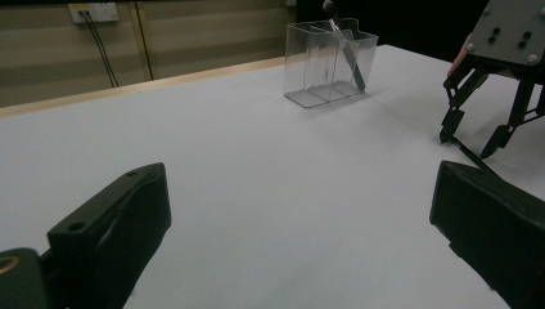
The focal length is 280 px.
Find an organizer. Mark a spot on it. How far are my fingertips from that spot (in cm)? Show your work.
Where the fingertips would meet: pixel (296, 173), depth ≈ 11.4 cm
Organizer: pixel (329, 54), depth ≈ 36.0 cm
Forward = object depth − fingertip depth = 36.0 − 11.4 = 24.6 cm
Right of the fingertips ≈ 6.4 cm
Down from the fingertips ≈ -13.7 cm
Total distance = √(forward² + right² + down²) = √(24.6² + 6.4² + (-13.7)²) = 28.9 cm
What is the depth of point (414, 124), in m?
0.37
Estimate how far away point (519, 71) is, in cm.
26.6
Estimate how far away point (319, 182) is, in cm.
26.5
